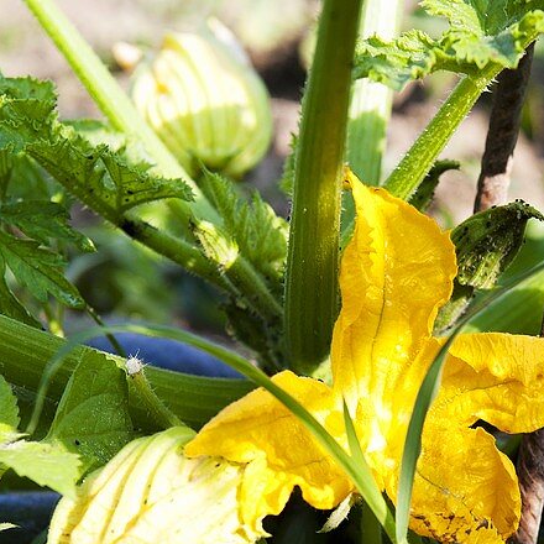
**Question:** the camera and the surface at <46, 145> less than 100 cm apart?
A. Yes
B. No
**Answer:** A. Yes

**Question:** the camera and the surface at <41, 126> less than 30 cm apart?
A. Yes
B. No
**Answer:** B. No

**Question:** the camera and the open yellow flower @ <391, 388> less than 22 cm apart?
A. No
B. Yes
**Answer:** A. No

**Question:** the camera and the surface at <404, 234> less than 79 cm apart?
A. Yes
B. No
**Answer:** A. Yes

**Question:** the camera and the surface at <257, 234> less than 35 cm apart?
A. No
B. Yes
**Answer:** A. No

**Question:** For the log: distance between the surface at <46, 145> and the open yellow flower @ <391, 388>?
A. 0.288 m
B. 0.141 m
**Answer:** B. 0.141 m

